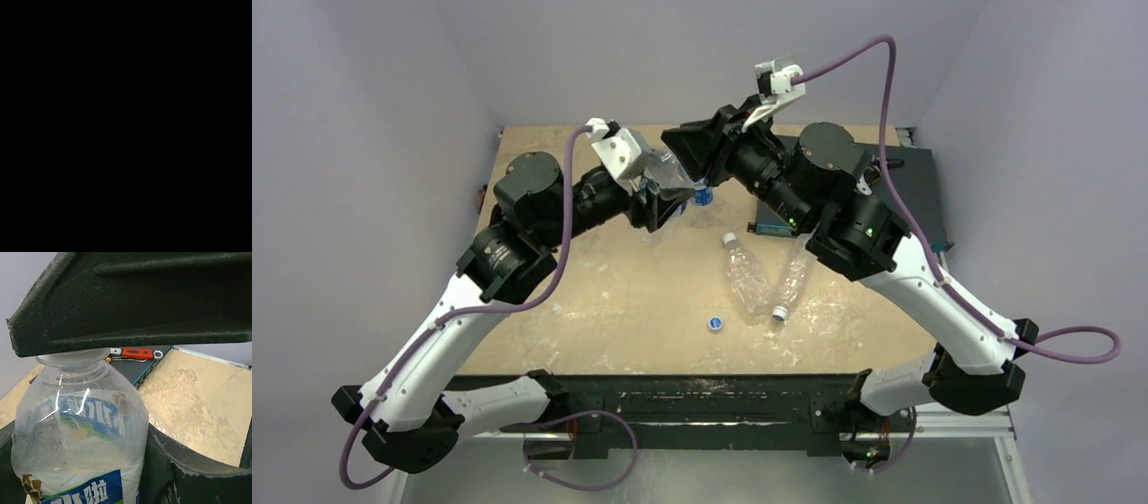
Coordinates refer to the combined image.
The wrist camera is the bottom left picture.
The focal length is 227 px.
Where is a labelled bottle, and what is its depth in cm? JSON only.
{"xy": [81, 431], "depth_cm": 9.2}
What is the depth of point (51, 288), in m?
0.071
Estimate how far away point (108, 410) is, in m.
0.094
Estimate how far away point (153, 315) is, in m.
0.073
